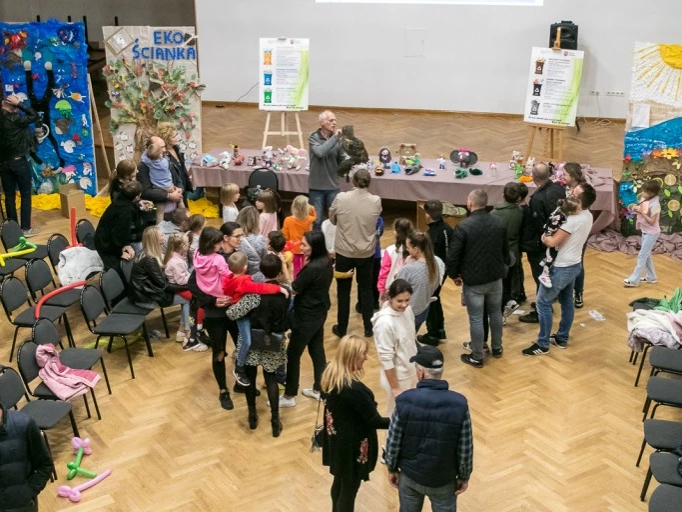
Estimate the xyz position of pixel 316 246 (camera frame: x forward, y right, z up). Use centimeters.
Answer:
(616, -18, 7)

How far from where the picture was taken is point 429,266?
21.2 feet

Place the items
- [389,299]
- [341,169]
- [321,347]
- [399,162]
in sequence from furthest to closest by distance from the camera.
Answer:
1. [399,162]
2. [341,169]
3. [321,347]
4. [389,299]

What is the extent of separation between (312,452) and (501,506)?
139 centimetres

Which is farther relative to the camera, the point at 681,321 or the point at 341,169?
the point at 341,169

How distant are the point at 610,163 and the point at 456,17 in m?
3.60

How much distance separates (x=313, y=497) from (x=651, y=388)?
2.53m

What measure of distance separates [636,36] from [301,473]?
9581 mm

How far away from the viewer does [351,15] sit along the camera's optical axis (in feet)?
45.2

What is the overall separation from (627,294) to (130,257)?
191 inches

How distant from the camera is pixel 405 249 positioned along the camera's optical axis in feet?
22.0

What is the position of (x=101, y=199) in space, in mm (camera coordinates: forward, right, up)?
(11045, -3046, 717)

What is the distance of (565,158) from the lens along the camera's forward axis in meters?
11.9

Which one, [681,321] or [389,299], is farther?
[681,321]

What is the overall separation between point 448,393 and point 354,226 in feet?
9.94

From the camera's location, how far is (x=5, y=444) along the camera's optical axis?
15.2 feet

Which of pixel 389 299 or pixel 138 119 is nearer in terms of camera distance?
pixel 389 299

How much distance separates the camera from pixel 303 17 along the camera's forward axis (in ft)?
45.9

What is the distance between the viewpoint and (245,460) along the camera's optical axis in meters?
6.22

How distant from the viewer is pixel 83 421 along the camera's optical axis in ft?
21.9

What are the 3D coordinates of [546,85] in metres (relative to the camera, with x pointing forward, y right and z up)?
(10.88, 2.58, 2.13)

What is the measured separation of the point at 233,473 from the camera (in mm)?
6082

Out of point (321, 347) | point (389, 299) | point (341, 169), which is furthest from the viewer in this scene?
point (341, 169)
